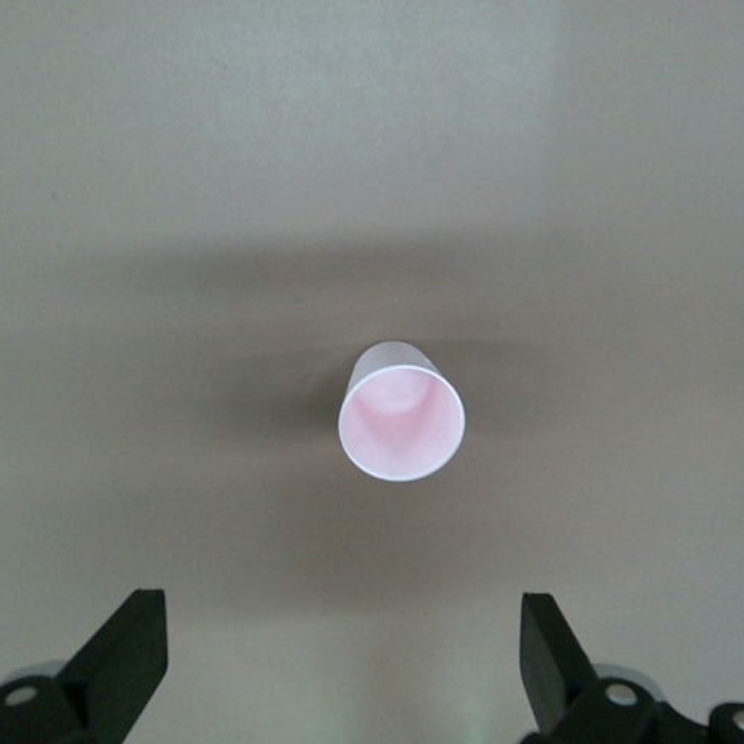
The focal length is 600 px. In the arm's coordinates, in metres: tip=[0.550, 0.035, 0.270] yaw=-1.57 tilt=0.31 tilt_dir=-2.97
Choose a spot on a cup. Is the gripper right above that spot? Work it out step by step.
Cup: at (402, 417)
Where the gripper would land: (346, 316)
Offset right in the image ~ 0.038 m
Offset up in the image ~ -0.074 m
Image right, in the arm's axes = (cos(yaw), sin(yaw)) = (cos(-1.57), sin(-1.57)) = (0.001, -1.000)
Image up, in the arm's axes = (-sin(yaw), cos(yaw)) = (1.000, 0.001)
Move = offset right * image right + offset up * image up = 0.038 * (0.001, -1.000) + (-0.074) * (1.000, 0.001) = (-0.074, -0.038) m
Goal = tip + move = (0.550, 0.035) + (-0.074, -0.038) = (0.476, -0.003) m
Length of the move = sqrt((-0.074)**2 + (-0.038)**2) = 0.083 m
Lined up (within 0.02 m)? 0.083 >= 0.02, so no
